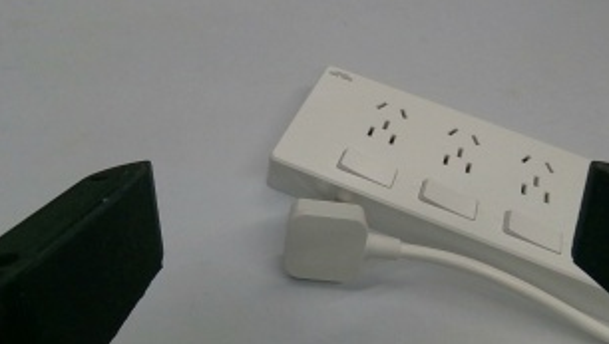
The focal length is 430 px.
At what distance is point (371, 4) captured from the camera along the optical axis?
0.354 meters

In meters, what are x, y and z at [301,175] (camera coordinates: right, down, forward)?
(-0.001, 0.002, 0.220)

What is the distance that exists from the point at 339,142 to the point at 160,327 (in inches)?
4.78

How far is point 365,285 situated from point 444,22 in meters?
0.246

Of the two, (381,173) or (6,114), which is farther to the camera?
(6,114)

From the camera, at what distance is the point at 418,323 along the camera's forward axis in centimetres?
19.8

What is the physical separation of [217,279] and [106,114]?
4.83 inches

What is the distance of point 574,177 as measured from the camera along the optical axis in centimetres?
22.8

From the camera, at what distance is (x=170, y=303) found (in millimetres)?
195

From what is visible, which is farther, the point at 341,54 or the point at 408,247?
the point at 341,54

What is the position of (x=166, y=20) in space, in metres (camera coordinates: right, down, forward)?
(-0.097, -0.107, 0.314)

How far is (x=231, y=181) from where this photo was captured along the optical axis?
23.7 cm

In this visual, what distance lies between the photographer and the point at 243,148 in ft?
0.825

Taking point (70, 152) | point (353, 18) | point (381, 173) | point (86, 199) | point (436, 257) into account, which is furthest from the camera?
point (353, 18)

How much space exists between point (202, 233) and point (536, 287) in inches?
6.61

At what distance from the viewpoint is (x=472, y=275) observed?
8.47 inches

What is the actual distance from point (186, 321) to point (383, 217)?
103 mm

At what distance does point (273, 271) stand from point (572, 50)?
0.319 metres

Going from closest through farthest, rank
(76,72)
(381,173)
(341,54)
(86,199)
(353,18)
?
(86,199) < (381,173) < (76,72) < (341,54) < (353,18)

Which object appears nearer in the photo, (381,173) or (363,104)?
(381,173)

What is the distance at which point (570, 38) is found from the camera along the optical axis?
36.1cm

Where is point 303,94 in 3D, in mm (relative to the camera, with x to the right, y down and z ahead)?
(0, -51, 283)

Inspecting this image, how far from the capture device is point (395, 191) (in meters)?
0.212
